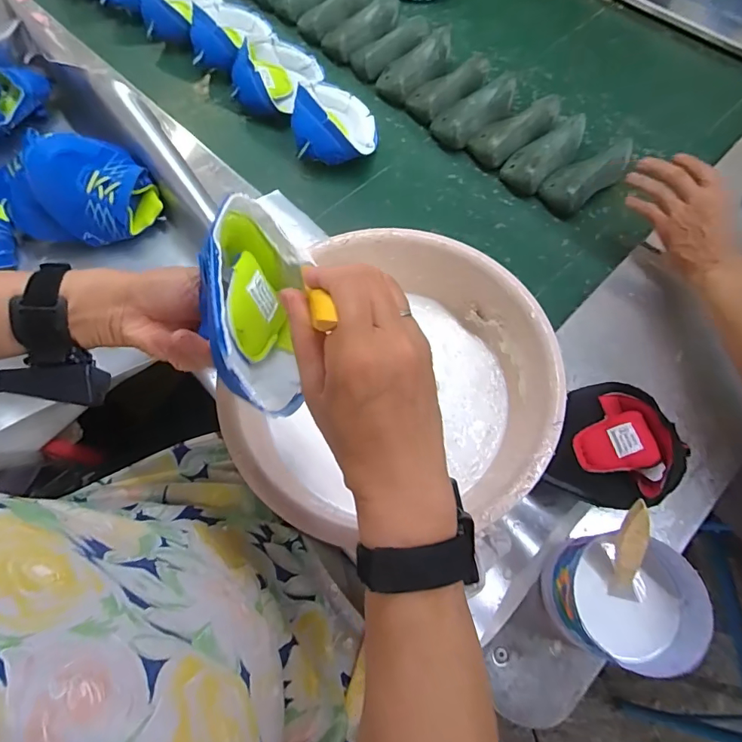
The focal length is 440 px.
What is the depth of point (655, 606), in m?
0.352
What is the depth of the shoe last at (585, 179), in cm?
66.2
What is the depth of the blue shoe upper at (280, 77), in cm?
73.3
